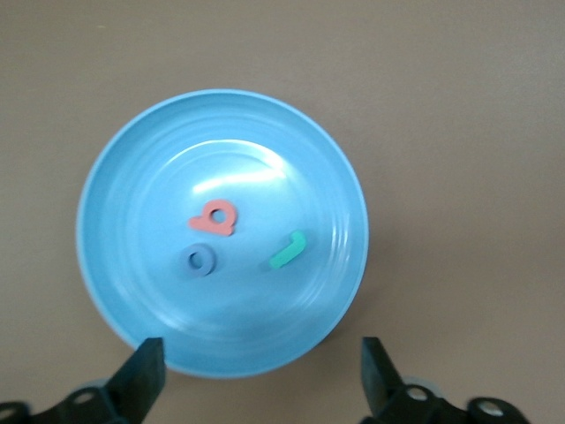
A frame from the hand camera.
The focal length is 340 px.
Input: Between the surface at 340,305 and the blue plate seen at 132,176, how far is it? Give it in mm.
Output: 174mm.
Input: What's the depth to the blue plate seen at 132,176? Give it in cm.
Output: 24.2cm.
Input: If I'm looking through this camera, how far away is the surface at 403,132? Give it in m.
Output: 0.259m.
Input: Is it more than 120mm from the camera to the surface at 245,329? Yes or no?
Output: Yes.
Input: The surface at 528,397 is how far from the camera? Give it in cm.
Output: 27.1cm.
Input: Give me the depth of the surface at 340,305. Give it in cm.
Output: 24.3cm.
